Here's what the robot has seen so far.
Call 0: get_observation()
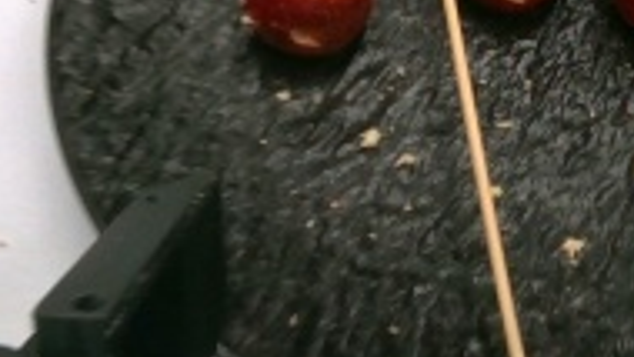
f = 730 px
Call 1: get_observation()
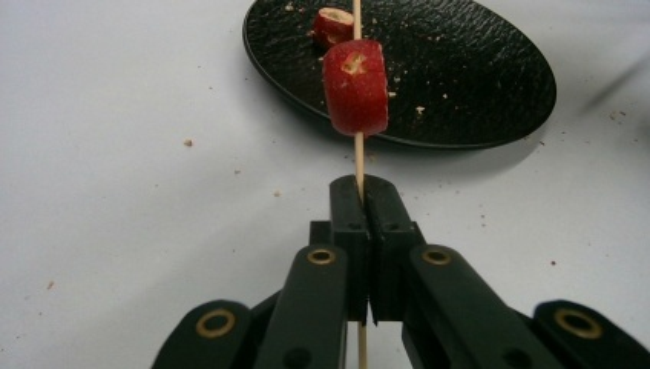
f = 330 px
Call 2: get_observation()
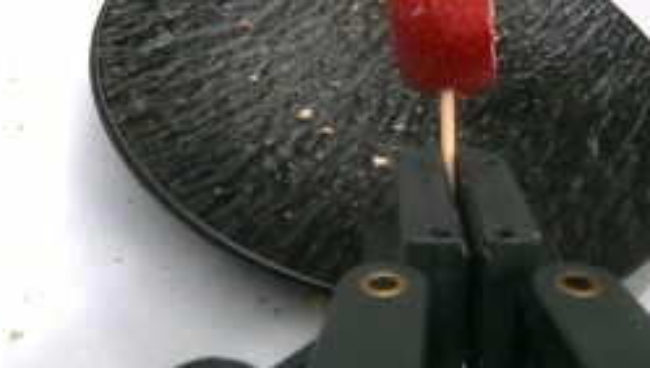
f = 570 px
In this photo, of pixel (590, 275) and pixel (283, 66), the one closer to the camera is pixel (590, 275).
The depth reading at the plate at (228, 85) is 19 centimeters.
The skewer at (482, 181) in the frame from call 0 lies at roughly 16 centimeters from the camera.
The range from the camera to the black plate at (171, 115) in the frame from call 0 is 16 centimeters.
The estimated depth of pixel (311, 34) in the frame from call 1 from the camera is 23 centimeters.
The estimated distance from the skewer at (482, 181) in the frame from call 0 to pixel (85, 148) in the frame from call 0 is 8 centimeters.
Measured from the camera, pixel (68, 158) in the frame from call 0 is 15 centimeters away.
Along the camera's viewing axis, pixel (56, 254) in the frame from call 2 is 16 centimeters out.
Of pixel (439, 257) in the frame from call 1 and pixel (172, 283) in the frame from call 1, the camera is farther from pixel (172, 283) in the frame from call 1.
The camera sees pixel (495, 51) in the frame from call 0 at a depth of 17 centimeters.
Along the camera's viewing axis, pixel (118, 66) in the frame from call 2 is 18 centimeters out.
